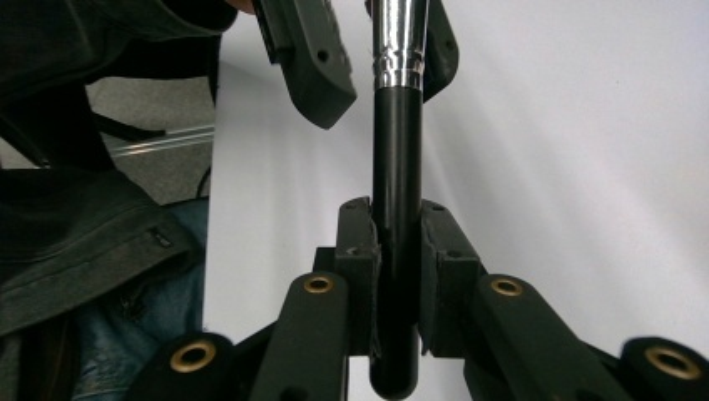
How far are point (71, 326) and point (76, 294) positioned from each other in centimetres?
2.7

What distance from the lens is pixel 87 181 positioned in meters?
0.29

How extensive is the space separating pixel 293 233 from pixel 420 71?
0.14m

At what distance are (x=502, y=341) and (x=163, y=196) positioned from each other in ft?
3.49

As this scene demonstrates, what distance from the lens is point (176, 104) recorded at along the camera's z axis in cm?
115.7

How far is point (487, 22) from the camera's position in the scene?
31.7 cm

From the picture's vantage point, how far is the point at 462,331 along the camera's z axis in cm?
7.6

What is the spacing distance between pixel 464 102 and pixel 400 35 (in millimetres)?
188

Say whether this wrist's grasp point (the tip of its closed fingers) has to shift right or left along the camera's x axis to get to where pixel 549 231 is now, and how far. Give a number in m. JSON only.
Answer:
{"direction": "right", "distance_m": 0.096}

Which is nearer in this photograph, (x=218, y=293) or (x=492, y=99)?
(x=218, y=293)

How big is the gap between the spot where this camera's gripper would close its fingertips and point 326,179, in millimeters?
119

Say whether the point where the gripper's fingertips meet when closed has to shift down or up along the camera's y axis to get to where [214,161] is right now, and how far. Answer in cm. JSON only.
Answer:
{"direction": "up", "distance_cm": 3.5}

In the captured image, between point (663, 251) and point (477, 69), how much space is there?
17.1 centimetres

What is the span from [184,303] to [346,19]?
11.13 inches

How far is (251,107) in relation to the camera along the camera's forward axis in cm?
27.2

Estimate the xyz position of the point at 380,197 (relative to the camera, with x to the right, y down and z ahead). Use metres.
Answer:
(0.007, -0.001, 0.093)

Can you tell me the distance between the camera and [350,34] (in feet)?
1.05

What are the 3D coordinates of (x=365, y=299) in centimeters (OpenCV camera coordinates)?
(0.3, 2.1, 7.7)

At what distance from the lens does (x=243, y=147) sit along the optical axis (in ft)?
0.81

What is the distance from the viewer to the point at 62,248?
23.8cm

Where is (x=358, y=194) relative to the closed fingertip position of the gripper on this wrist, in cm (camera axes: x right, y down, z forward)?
(-0.6, -1.3, 10.5)

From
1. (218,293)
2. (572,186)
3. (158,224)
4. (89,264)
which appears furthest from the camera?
(158,224)

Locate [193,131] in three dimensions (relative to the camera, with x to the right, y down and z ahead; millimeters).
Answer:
(-479, -212, 1084)

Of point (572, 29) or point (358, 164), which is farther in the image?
point (572, 29)

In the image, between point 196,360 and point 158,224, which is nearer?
point 196,360

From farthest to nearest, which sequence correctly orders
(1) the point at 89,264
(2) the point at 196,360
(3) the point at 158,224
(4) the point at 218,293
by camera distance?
(3) the point at 158,224, (1) the point at 89,264, (4) the point at 218,293, (2) the point at 196,360

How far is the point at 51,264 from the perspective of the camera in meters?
0.23
